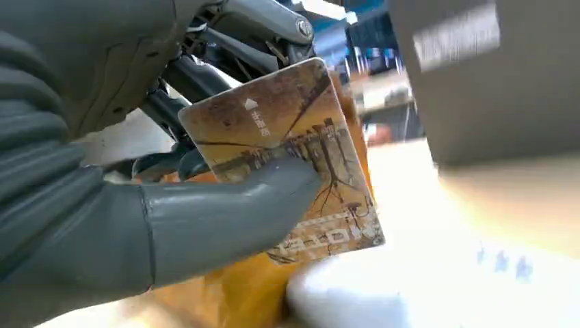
Measured from the camera, the spot at pixel (266, 297) is seventeen centimetres away.
The spot at pixel (261, 288) appears at a camera distance of sixteen centimetres.
The spot at pixel (282, 290) appears at a camera distance of seventeen centimetres.
The range from the camera to the spot at pixel (251, 309) is sixteen centimetres.
